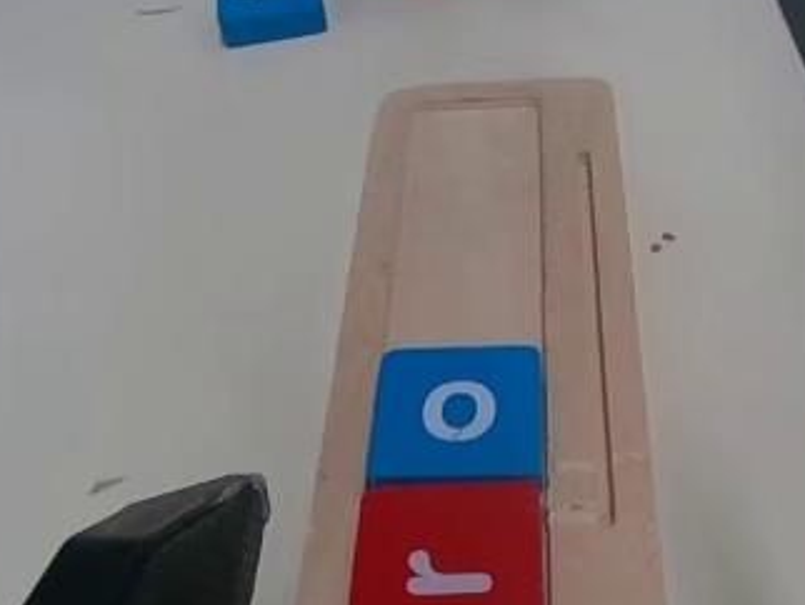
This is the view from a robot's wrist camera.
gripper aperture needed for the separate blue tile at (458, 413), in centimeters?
Probably around 3.1 cm.

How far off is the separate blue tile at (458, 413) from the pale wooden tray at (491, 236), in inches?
The distance is about 2.3 in.

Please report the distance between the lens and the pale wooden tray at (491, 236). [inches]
Roughly 8.7 in.

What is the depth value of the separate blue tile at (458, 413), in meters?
I'd estimate 0.180 m.

